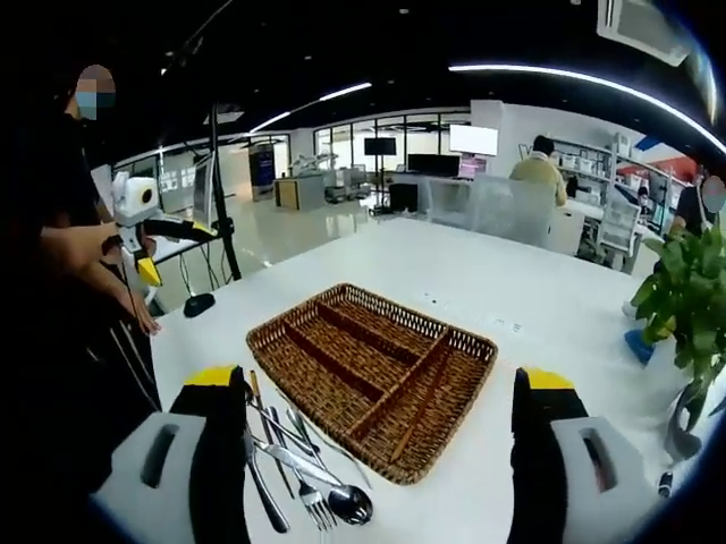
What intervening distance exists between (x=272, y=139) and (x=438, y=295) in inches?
273.39

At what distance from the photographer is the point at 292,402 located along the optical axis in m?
0.299

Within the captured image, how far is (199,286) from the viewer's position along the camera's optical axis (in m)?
2.235

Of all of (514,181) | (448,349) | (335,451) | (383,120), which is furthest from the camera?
(383,120)

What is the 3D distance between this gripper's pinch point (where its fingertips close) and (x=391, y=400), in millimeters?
200

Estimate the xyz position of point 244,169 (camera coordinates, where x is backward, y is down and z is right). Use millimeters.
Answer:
(-5581, -2658, -3663)

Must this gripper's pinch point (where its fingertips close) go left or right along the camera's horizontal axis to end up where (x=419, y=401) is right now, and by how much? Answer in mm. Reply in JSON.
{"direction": "right", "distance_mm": 51}

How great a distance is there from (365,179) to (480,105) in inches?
134.59

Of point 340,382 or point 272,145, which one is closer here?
point 340,382

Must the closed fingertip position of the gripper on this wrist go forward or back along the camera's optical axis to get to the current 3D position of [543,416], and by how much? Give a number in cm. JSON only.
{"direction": "back", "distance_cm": 7.2}

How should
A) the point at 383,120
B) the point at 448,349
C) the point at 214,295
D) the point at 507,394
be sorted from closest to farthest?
1. the point at 507,394
2. the point at 448,349
3. the point at 214,295
4. the point at 383,120

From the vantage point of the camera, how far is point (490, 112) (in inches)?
150.06

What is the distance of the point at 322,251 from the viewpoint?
2.722 ft

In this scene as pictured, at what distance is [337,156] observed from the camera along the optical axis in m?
5.598

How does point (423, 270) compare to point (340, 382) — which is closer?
point (340, 382)

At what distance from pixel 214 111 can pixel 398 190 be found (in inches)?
174.32

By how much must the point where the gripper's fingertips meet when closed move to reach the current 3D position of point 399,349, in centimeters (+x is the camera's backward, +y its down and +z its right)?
(-23.4, 8.0, 2.7)

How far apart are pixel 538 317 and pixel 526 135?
16.204 feet

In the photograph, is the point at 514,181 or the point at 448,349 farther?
the point at 514,181

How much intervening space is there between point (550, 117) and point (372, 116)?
4344 millimetres

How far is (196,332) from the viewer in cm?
42.5

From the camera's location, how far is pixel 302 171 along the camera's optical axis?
5464 mm

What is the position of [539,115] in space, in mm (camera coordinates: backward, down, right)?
(-3286, -3037, 3313)

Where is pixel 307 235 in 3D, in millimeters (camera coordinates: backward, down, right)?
(-3684, -469, -1077)

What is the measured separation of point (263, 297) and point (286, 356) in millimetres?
237

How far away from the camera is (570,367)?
309 millimetres

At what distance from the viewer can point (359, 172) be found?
582.3cm
